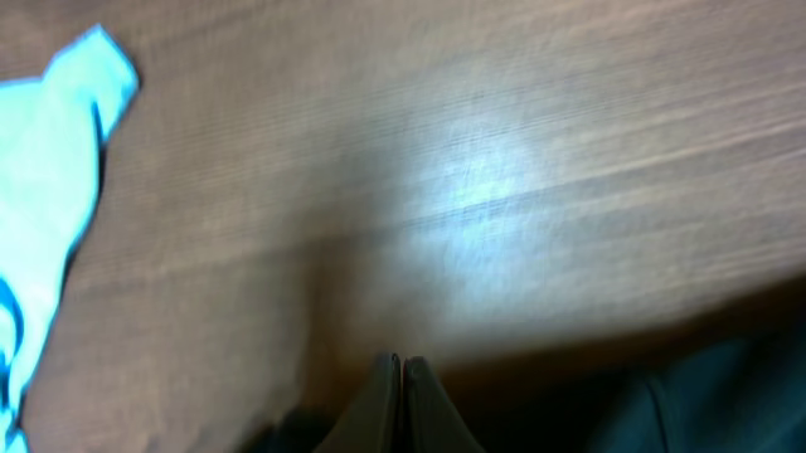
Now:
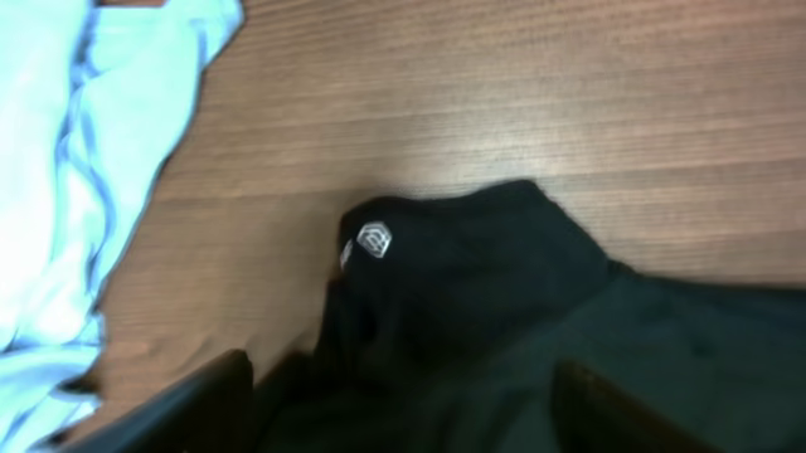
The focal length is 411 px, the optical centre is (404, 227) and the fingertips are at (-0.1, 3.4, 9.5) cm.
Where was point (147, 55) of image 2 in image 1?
[36, 137]
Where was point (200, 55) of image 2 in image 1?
[97, 128]
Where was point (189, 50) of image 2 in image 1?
[82, 125]
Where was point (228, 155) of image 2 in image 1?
[146, 229]
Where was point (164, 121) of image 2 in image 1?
[65, 207]
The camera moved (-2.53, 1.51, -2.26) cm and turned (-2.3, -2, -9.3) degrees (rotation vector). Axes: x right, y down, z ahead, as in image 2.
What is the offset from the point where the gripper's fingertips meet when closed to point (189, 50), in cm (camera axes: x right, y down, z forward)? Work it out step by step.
In image 1: (82, 125)
Lens distortion: small
Without the rotation = (82, 125) rotated by (2.3, 2, 9.3) degrees = (122, 61)
Disparity in x = 122 - 189 = -67 px
Pixels from centre = 122 - 404 = -282 px
Depth = (focal length * move right - pixels from centre * move ahead) / disparity = (411 * (-2.53) - (-282) * (-2.26)) / (-67) = (-1039.83 - 637.32) / (-67) = -1677.15 / (-67) = 25.0 cm
Right of the camera ~ -13.2 cm
Down from the camera ~ -10.9 cm
From the fingertips = (right, down, depth) - fingertips = (-13.2, -10.9, 25.0) - (-0.1, 3.4, 9.5) = (-13.1, -14.3, 15.5) cm
Between the fingers? no
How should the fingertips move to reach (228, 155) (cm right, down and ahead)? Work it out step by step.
In image 1: (146, 229)
Lens distortion: small
Without the rotation = (146, 229) rotated by (2.3, 2, 9.3) degrees = (169, 173)
Disparity in x = 169 - 228 = -59 px
Pixels from centre = 169 - 404 = -235 px
Depth = (focal length * move right - pixels from centre * move ahead) / disparity = (411 * (-2.53) - (-235) * (-2.26)) / (-59) = (-1039.83 - 531.1) / (-59) = -1570.93 / (-59) = 26.6 cm
Right of the camera = (x - centre x) * depth / focal length = (228 - 404) * 26.6 / 411 = -11.4 cm
Down from the camera = (y - centre y) * depth / focal length = (155 - 227) * 26.6 / 411 = -4.7 cm
From the fingertips = (right, down, depth) - fingertips = (-11.4, -4.7, 26.6) - (-0.1, 3.4, 9.5) = (-11.3, -8.1, 17.1) cm
Between the fingers? no
